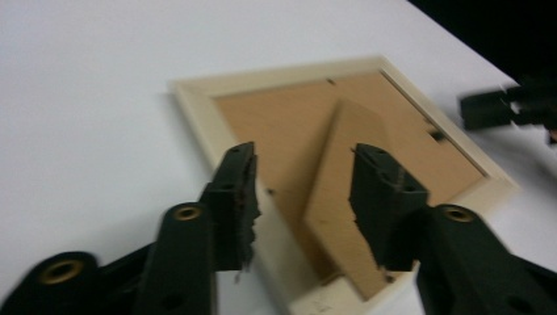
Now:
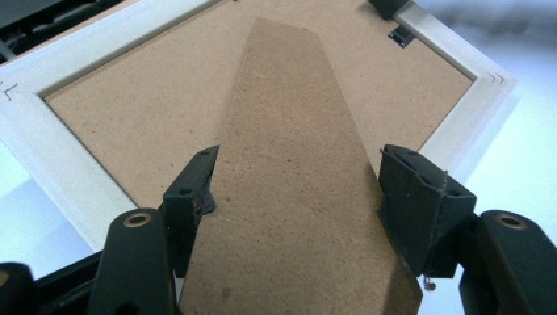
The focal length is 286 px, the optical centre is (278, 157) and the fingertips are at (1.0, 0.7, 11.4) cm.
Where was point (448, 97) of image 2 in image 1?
[466, 181]
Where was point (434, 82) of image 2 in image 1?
[456, 169]
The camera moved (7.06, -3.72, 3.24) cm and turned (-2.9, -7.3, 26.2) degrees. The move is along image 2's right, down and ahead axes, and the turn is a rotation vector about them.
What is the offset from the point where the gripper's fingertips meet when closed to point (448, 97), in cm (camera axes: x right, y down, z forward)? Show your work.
Match in image 1: (466, 181)
Lens distortion: small
Corrected for the turn = (466, 181) rotated by (2.9, 7.3, -26.2) degrees = (510, 66)
Shift in x = 510 - 448 = 62 px
Pixels from centre = 510 - 278 = 232 px
Depth = (focal length × move right - pixels from centre × move ahead) / shift = (286 × 7.06 - 232 × 3.24) / 62 = (2019.16 - 751.68) / 62 = 1267.48 / 62 = 20.4 cm
Right of the camera ≈ 12.2 cm
Down from the camera ≈ -4.4 cm
Offset = (right, down, depth) - fingertips = (12.2, -4.4, 20.4) - (1.0, 0.7, 11.4) = (11.2, -5.1, 9.0) cm
Would closing now pinch that exact spot? no
